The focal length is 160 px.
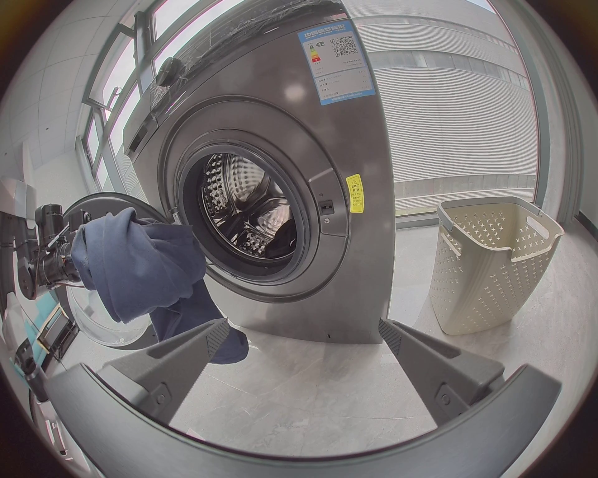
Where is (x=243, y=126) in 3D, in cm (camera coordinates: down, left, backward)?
(-17.0, 8.5, -20.7)

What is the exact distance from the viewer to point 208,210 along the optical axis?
424 millimetres

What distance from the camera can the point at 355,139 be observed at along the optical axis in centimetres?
17.5

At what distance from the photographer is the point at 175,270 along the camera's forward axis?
15.0 centimetres

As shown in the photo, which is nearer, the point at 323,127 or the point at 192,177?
the point at 323,127

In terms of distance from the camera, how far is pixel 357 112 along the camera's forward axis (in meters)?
0.157

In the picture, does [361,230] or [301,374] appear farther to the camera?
[301,374]

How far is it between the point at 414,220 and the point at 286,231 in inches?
33.43

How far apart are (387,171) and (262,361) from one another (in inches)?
25.47

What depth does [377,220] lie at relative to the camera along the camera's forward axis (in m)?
0.223

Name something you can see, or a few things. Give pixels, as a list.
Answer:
- basket (491, 260)

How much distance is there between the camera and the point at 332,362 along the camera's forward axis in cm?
42.3

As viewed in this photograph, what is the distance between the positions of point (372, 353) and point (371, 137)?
553 millimetres

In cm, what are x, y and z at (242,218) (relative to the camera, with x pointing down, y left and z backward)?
(-8.5, 24.6, -66.9)

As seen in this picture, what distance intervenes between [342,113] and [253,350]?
0.718m

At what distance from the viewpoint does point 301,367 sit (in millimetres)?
434

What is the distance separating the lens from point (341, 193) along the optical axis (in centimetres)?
22.0

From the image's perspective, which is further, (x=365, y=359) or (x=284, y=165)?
(x=365, y=359)
